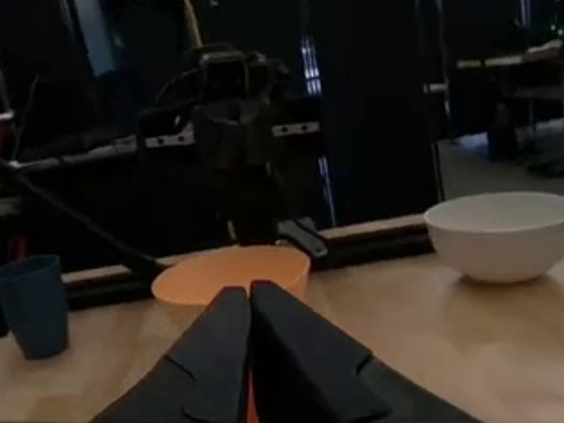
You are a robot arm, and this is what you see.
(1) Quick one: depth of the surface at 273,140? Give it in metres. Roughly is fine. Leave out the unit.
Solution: 0.58
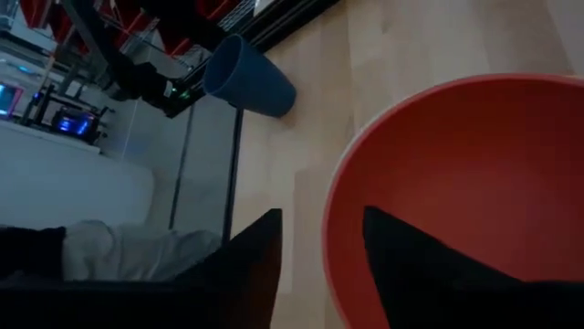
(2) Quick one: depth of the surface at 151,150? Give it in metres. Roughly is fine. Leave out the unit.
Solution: 2.89
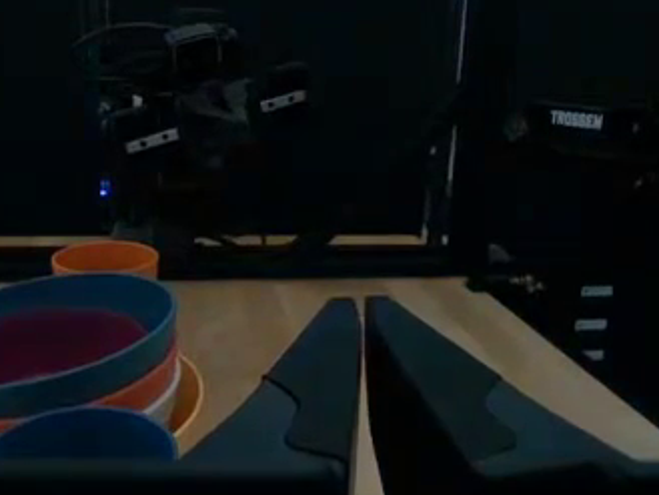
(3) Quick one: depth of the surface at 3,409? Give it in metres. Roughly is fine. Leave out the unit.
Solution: 0.28
